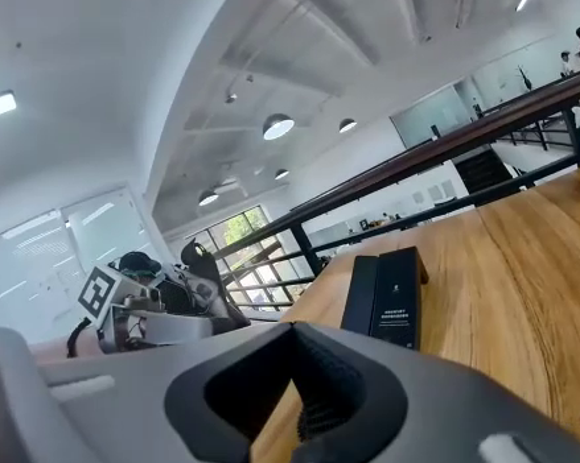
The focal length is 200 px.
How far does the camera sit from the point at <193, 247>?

49.2 in

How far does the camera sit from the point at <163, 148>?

62.4 in

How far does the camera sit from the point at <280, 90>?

114.8 in

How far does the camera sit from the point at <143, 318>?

7.0 in

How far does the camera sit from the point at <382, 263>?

13.3 in

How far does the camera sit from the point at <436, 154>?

19.9 in

